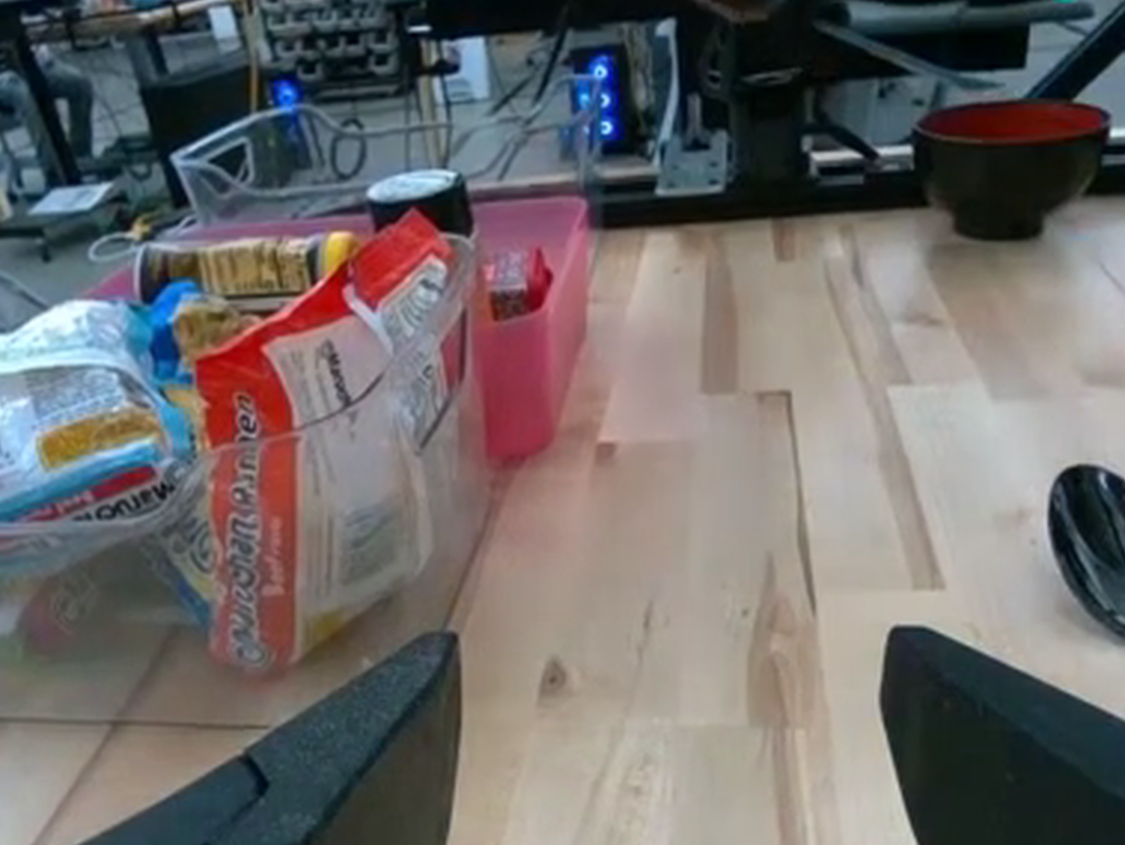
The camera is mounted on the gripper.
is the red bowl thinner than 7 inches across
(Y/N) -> Y
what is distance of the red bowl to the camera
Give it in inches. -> That's 22.1 inches.
